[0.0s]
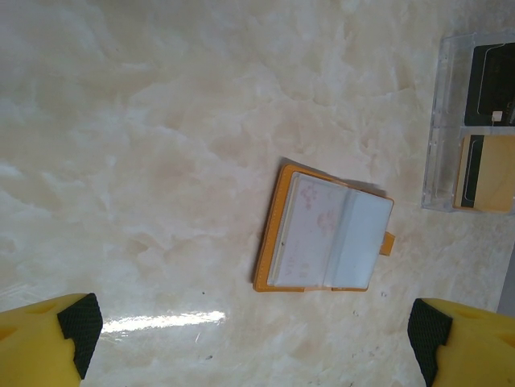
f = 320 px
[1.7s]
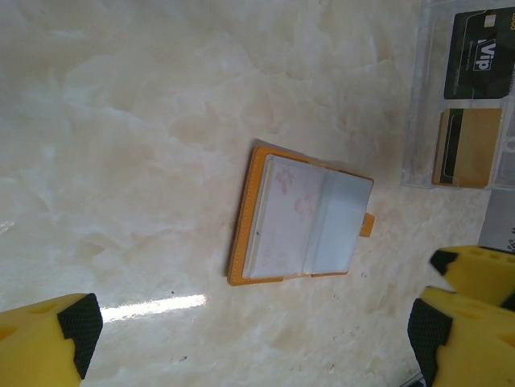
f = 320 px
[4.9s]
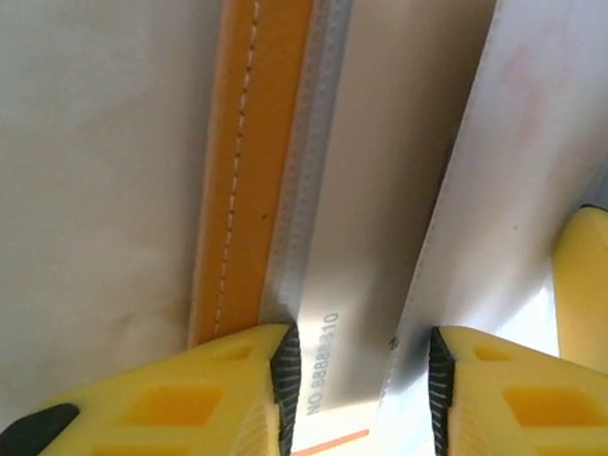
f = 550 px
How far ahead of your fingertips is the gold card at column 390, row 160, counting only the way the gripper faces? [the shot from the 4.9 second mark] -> 0.008 meters along the approach axis.
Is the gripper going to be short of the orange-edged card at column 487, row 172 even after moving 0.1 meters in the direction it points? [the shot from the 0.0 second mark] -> Yes
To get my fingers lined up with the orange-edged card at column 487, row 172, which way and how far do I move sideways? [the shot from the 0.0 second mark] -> Probably 0.269 meters to the right.
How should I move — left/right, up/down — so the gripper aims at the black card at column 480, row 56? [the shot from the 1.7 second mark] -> 0.238 meters to the right and 0.060 meters up.
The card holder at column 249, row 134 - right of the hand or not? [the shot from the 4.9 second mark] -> No
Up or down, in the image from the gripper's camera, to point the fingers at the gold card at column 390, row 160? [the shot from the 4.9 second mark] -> Looks like up.
